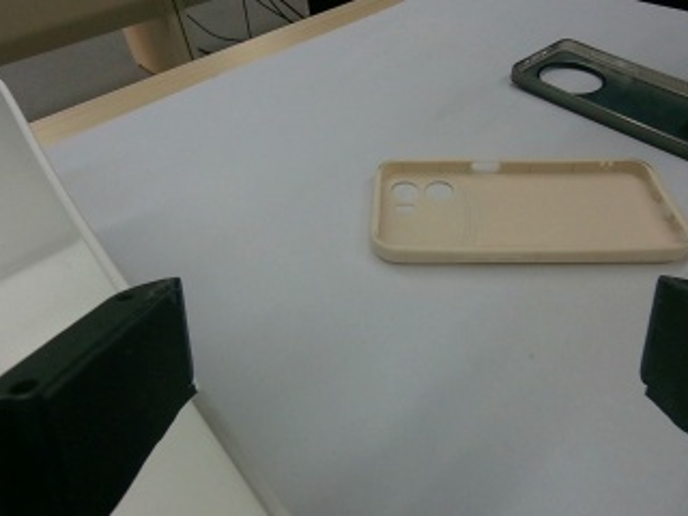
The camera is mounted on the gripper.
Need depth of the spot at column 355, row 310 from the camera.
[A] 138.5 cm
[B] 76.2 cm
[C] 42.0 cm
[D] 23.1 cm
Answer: [D] 23.1 cm
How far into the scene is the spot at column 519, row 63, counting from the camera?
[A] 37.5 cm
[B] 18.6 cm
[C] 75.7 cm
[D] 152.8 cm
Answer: [A] 37.5 cm
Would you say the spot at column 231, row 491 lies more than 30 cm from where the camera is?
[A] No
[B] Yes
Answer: [A] No
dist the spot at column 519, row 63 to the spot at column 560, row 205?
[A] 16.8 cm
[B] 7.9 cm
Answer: [A] 16.8 cm
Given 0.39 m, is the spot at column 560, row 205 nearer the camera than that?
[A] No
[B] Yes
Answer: [B] Yes
